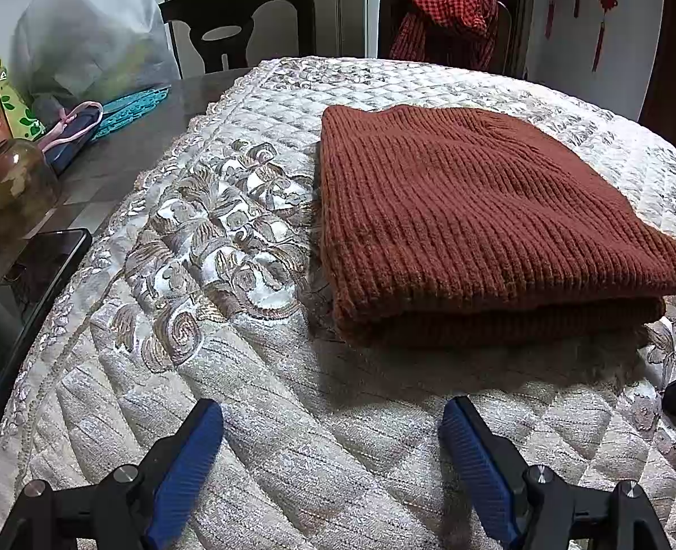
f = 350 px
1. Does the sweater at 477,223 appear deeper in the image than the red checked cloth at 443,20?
Nope.
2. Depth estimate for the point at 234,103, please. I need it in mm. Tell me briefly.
The point at 234,103 is at a depth of 356 mm.
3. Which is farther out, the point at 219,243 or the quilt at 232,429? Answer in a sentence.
Between the point at 219,243 and the quilt at 232,429, the one lying at greater depth is the point at 219,243.
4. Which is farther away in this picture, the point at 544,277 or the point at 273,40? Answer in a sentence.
Measured from the camera, the farther of the point at 544,277 and the point at 273,40 is the point at 273,40.
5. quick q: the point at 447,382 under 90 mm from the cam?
Nope.
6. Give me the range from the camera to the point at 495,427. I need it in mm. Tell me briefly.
The depth of the point at 495,427 is 112 mm.
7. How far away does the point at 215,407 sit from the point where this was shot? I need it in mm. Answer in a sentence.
The range from the camera to the point at 215,407 is 108 mm.
